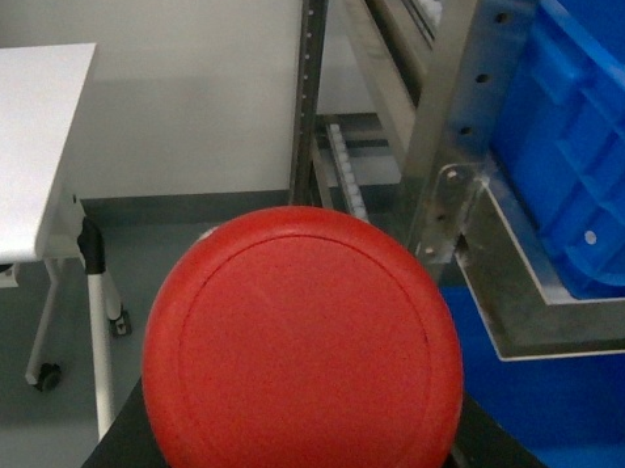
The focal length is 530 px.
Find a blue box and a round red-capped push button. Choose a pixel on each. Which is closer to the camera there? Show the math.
Blue box: pixel (568, 129), depth ~ 41.1 cm
Round red-capped push button: pixel (303, 365), depth ~ 6.4 cm
Compare the depths: 6.4 < 41.1
Closer: round red-capped push button
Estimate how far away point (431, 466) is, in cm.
6.2
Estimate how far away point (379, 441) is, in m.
0.062
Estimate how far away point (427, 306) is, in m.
0.066
